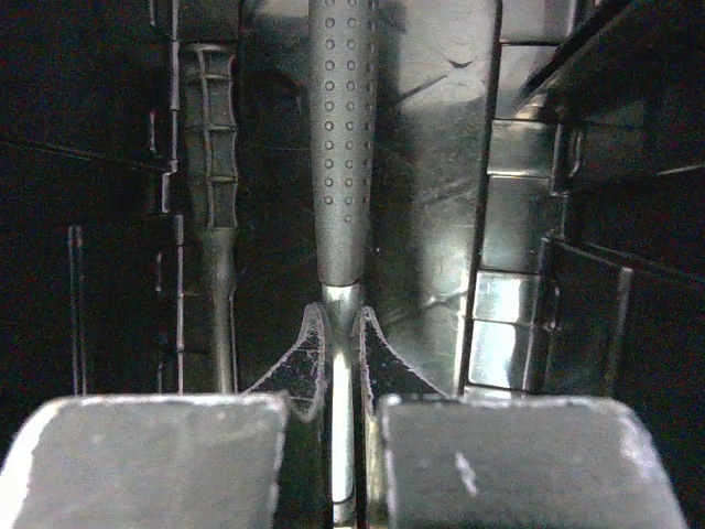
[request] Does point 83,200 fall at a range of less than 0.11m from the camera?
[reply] No
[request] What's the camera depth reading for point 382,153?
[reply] Estimated at 0.175m.
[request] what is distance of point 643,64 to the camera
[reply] Roughly 0.117m from the viewpoint.
